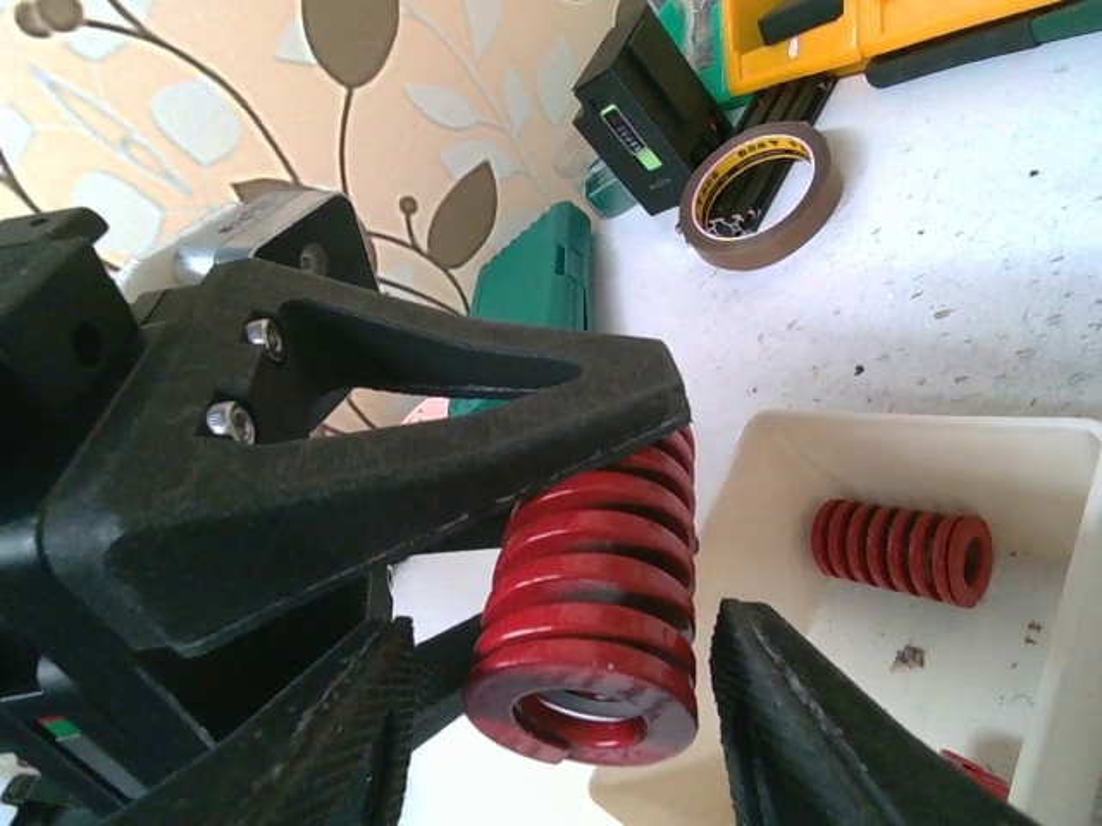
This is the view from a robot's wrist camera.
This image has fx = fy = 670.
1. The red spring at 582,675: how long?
0.041 m.
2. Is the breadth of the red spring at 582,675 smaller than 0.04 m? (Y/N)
Y.
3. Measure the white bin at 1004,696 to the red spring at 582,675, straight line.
0.190 m.
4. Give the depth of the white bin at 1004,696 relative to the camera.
0.203 m.
